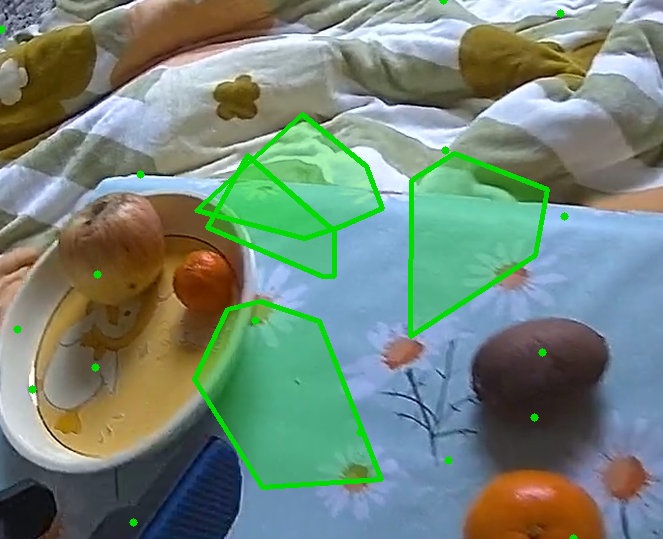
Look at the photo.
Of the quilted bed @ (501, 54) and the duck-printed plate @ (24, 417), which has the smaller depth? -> duck-printed plate
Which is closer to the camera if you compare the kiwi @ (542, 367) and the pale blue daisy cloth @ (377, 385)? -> kiwi
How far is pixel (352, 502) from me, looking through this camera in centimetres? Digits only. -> 29.8
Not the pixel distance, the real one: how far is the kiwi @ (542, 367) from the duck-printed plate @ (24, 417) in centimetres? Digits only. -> 31.6
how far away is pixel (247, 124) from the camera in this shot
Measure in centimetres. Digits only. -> 81.9
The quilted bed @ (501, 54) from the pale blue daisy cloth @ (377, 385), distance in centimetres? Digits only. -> 52.2
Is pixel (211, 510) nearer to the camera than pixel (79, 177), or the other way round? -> pixel (211, 510)
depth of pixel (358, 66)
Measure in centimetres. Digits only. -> 79.3
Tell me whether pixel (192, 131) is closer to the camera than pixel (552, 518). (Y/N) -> N.
